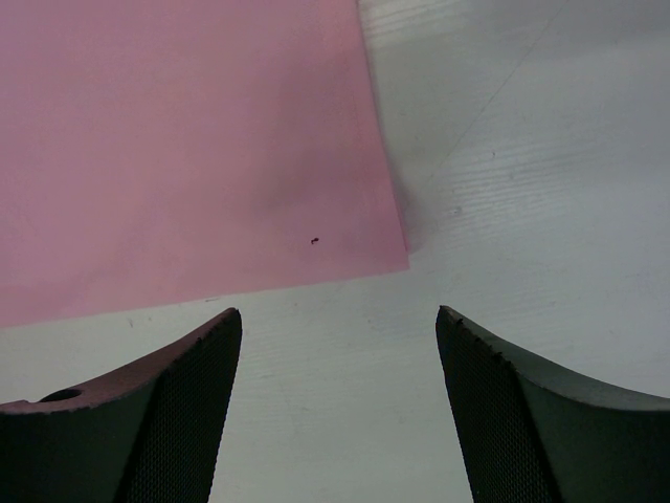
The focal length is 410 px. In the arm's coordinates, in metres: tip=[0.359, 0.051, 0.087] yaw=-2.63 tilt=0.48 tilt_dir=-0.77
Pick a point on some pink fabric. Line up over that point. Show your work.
Pink fabric: at (186, 140)
Where the gripper would land: (361, 235)
Error right in the picture ≈ -0.089 m
Error up in the picture ≈ 0.048 m
Picture right, in the arm's axes = (cos(yaw), sin(yaw)) = (cos(-2.63), sin(-2.63)) = (-0.872, -0.490)
Picture up, in the arm's axes = (-sin(yaw), cos(yaw)) = (0.490, -0.872)
Move = error right × picture right + error up × picture up = -0.089 × (-0.872, -0.490) + 0.048 × (0.490, -0.872) = (0.101, 0.002) m
Target = tip + move = (0.359, 0.051) + (0.101, 0.002) = (0.460, 0.053) m
Length of the move = √(0.101² + 0.002²) = 0.101 m
Lined up before moving (within 0.02 m)? 0.101 ≥ 0.02, so no
